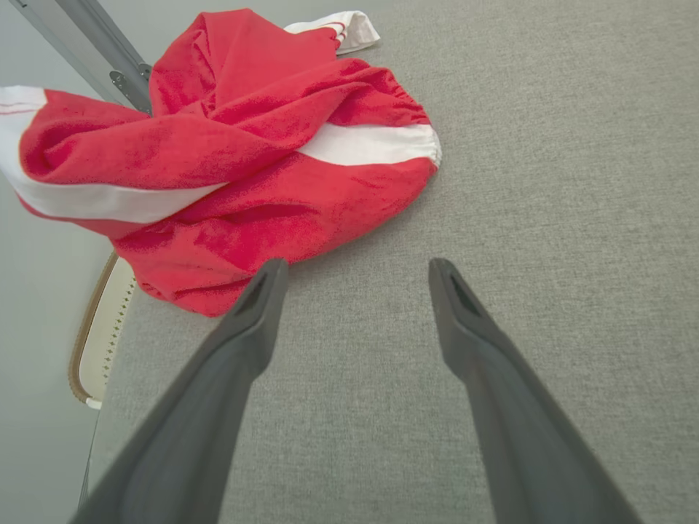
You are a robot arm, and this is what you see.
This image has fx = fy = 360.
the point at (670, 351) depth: 0.16 m.
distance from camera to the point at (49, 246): 0.51 m.
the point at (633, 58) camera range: 0.23 m.
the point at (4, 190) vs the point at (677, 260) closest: The point at (677, 260).
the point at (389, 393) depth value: 0.19 m.
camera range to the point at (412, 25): 0.32 m.
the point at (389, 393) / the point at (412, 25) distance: 0.32 m.
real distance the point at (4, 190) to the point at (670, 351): 0.70 m.
